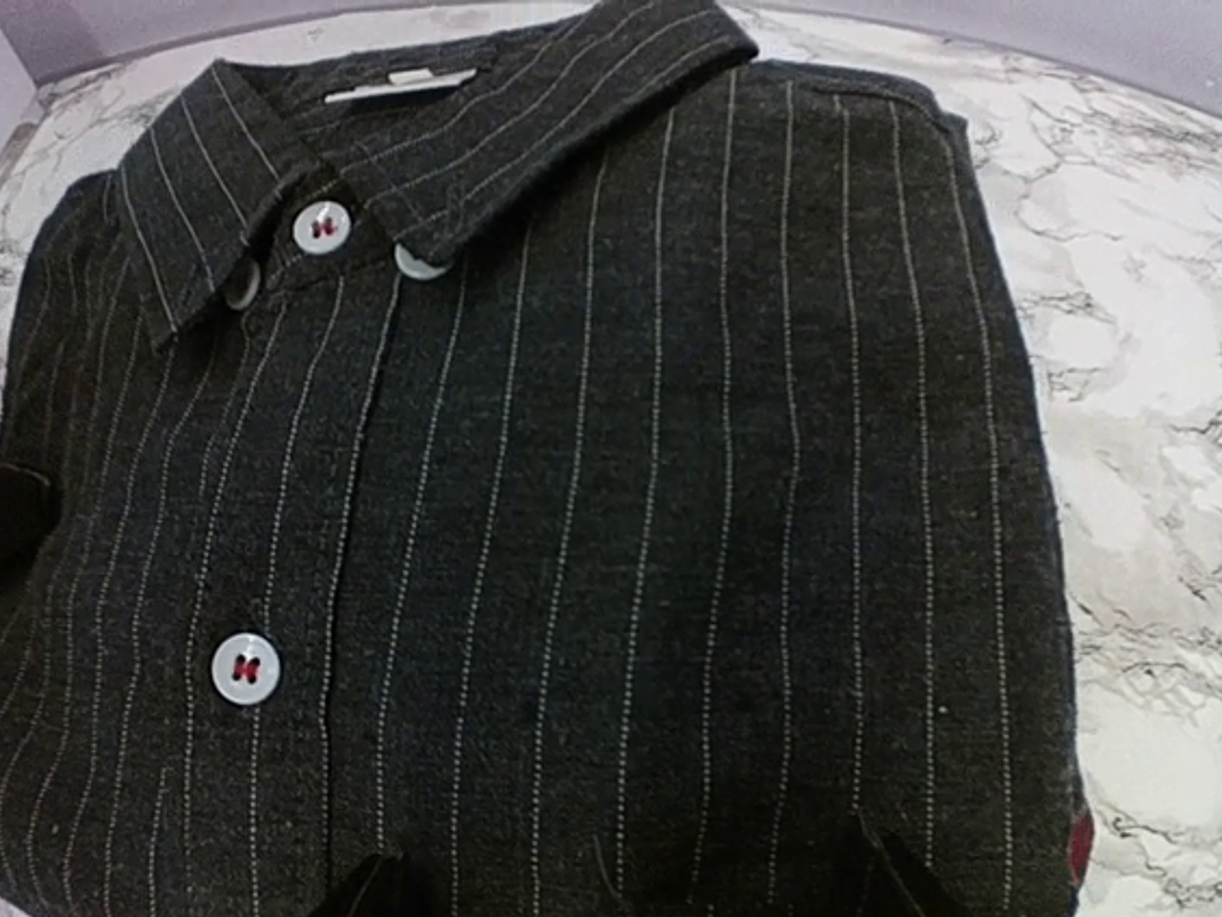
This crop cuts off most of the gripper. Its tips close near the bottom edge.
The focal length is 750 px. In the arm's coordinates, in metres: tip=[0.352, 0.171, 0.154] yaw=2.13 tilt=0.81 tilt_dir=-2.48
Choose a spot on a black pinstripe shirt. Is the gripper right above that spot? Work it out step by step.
Black pinstripe shirt: at (635, 532)
Where the gripper would land: (618, 892)
Offset right in the image ≈ 0.004 m
Offset up in the image ≈ 0.051 m
Image right, in the arm's axes = (cos(yaw), sin(yaw)) = (cos(2.13), sin(2.13)) = (-0.531, 0.848)
Image up, in the arm's axes = (-sin(yaw), cos(yaw)) = (-0.848, -0.531)
Move = offset right · image right + offset up · image up = 0.004 · (-0.531, 0.848) + 0.051 · (-0.848, -0.531) = (-0.045, -0.024) m
Target = tip + move = (0.352, 0.171) + (-0.045, -0.024) = (0.307, 0.147) m
Distance to move = √((-0.045)² + (-0.024)²) = 0.051 m
Lined up (within 0.02 m)? 0.051 ≥ 0.02, so no
